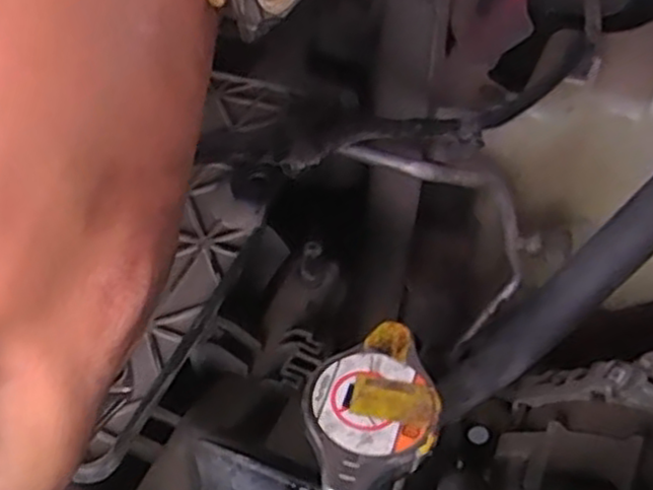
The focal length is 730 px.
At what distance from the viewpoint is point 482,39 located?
0.466 m

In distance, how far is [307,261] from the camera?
0.401 m

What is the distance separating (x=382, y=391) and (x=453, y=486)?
0.202 meters

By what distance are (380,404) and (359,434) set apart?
0.043 ft

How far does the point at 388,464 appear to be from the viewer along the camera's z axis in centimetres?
21.8

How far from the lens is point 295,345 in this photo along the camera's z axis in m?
0.366

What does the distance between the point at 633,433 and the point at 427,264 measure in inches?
10.29

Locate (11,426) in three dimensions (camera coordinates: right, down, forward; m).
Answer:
(-0.053, 0.030, 0.114)

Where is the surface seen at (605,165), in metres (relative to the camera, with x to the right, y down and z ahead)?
(0.166, -0.045, 0.485)

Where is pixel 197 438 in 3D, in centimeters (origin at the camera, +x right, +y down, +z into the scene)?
(-5.8, 8.6, 31.0)

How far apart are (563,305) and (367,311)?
268mm

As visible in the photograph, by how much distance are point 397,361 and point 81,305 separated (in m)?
0.148

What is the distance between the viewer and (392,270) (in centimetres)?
55.2

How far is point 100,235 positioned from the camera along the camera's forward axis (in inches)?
4.31

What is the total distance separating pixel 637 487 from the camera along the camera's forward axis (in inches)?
15.24

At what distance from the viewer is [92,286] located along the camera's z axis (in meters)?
0.111

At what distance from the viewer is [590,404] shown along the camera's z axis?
17.15 inches

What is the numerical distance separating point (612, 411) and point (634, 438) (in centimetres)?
2.5
